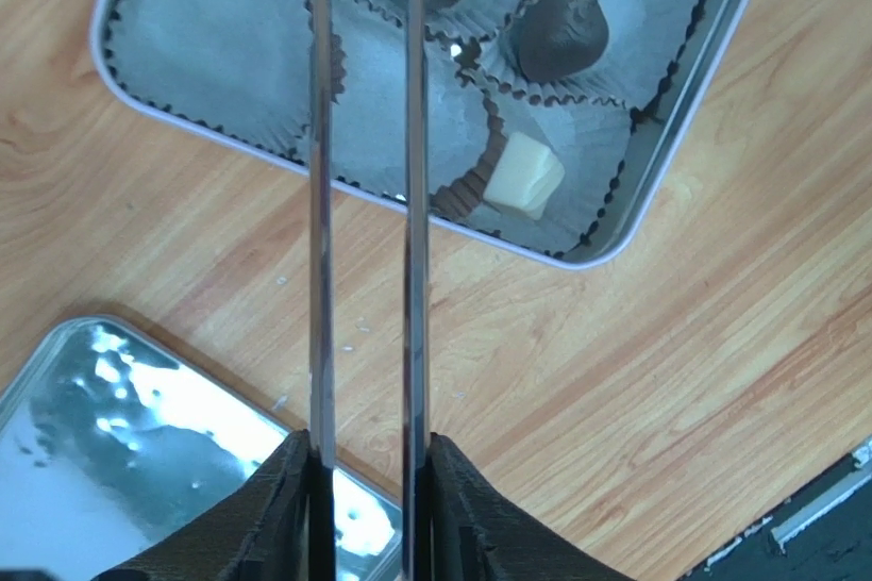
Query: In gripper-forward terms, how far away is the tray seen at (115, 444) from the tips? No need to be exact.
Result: 0.08 metres.
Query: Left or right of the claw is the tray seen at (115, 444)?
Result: Left.
